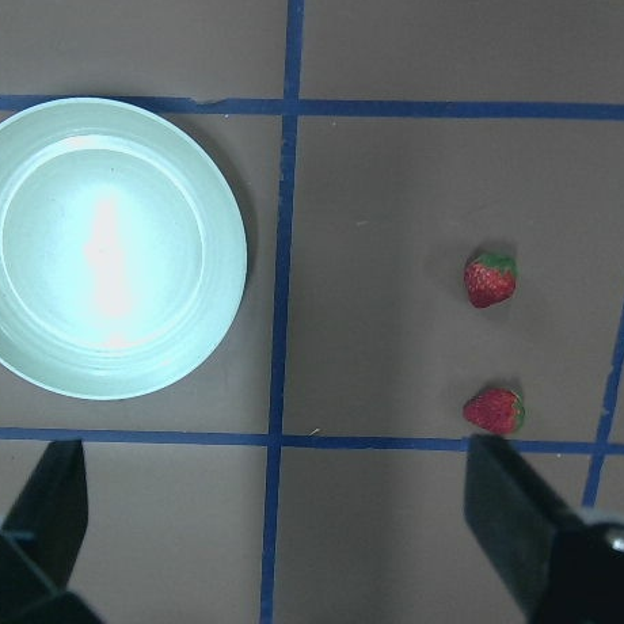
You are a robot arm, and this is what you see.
- the plate at (94, 247) along-axis distance ahead of gripper: 10.8 inches.
- pre-approach TCP alignment for the plate at (94, 247): Left by 4.3 inches; up by 0.6 inches.
